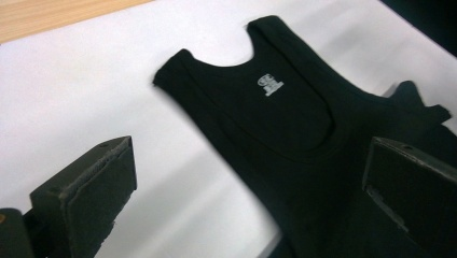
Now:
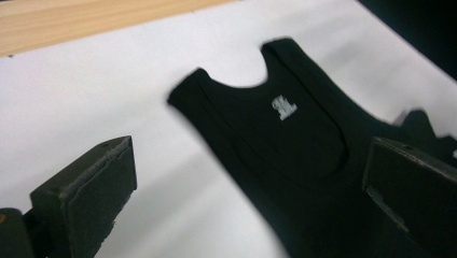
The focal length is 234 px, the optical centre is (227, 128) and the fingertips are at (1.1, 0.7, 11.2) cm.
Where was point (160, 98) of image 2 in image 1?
[146, 80]
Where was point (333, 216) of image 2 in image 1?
[318, 186]
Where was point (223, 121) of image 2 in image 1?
[209, 100]
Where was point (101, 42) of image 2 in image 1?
[87, 28]
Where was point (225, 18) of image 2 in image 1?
[210, 0]
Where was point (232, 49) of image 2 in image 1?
[217, 30]
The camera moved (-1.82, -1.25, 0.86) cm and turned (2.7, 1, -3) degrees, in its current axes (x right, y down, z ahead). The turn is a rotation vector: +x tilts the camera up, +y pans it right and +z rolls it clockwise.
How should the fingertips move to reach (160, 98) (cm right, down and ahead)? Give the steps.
In image 1: (146, 80)
Lens distortion: small
Without the rotation = (146, 80) rotated by (-2.7, -1, 3) degrees = (144, 87)
Parallax in x = 144 − 160 = -16 px
Pixels from centre = 144 − 227 = -83 px
Depth = (focal length × move right − pixels from centre × move ahead) ÷ parallax = (234 × (-1.82) − (-83) × 0.86) ÷ (-16) = (-425.88 − (-71.38)) ÷ (-16) = -354.5 ÷ (-16) = 22.2 cm
Right of the camera = (x − centre x) × depth ÷ focal length = (160 − 227) × 22.2 ÷ 234 = -6.4 cm
Down from the camera = (y − centre y) × depth ÷ focal length = (98 − 128) × 22.2 ÷ 234 = -2.8 cm
Offset = (right, down, depth) − fingertips = (-6.4, -2.8, 22.2) − (1.1, 0.7, 11.2) = (-7.5, -3.5, 11.0) cm
Between the fingers? no
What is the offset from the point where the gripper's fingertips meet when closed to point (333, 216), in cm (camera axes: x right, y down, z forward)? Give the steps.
In image 1: (318, 186)
Lens distortion: small
Without the rotation = (318, 186) rotated by (-2.7, -1, 3) degrees = (311, 202)
Parallax in x = 311 − 333 = -22 px
Pixels from centre = 311 − 227 = 84 px
Depth = (focal length × move right − pixels from centre × move ahead) ÷ parallax = (234 × (-1.82) − 84 × 0.86) ÷ (-22) = (-425.88 − 72.24) ÷ (-22) = -498.12 ÷ (-22) = 22.6 cm
Right of the camera = (x − centre x) × depth ÷ focal length = (333 − 227) × 22.6 ÷ 234 = 10.2 cm
Down from the camera = (y − centre y) × depth ÷ focal length = (216 − 128) × 22.6 ÷ 234 = 8.5 cm
Offset = (right, down, depth) − fingertips = (10.2, 8.5, 22.6) − (1.1, 0.7, 11.2) = (9.1, 7.8, 11.4) cm
Between the fingers? no
